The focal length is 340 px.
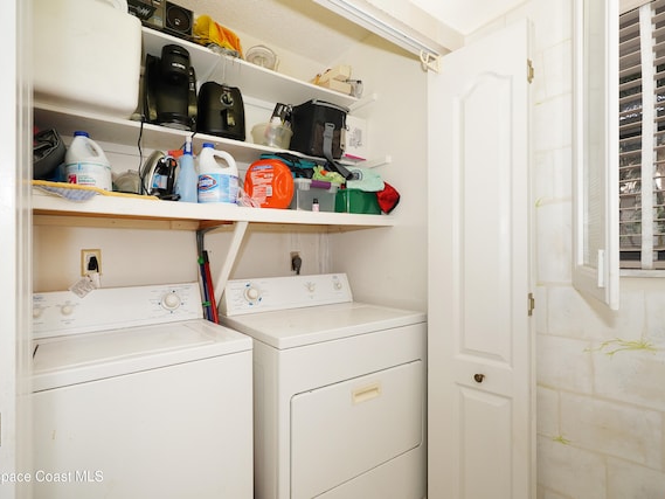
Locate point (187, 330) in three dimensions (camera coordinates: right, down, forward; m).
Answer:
(-0.63, 0.35, 1.43)

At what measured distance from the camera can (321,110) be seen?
1989 millimetres

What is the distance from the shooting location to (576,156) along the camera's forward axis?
1376mm

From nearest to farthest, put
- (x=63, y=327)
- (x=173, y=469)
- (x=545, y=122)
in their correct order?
(x=173, y=469), (x=63, y=327), (x=545, y=122)

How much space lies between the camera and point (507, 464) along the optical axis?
1.48 meters

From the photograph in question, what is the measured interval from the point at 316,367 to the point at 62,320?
1048 mm

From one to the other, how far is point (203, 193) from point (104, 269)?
702 mm

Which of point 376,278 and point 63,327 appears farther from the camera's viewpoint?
point 376,278

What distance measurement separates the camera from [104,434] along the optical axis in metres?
0.99

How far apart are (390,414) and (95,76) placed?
1.89 meters

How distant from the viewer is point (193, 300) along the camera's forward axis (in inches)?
65.4

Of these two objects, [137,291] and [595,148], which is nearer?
[595,148]

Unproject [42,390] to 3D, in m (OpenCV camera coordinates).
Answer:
(-0.81, 0.40, 0.91)

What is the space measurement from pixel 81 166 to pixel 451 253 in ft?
5.29

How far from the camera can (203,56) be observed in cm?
166

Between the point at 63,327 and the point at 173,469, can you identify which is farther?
the point at 63,327

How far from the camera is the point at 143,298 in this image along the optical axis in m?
1.52

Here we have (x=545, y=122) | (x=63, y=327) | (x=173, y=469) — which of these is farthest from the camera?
(x=545, y=122)

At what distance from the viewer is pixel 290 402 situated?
1.33m

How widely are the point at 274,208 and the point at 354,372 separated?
881 millimetres

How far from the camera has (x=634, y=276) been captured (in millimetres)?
1345

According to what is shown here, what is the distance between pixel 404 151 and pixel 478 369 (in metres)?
1.25

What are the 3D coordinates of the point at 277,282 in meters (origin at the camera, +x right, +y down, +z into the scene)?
(-0.33, 0.19, 1.96)
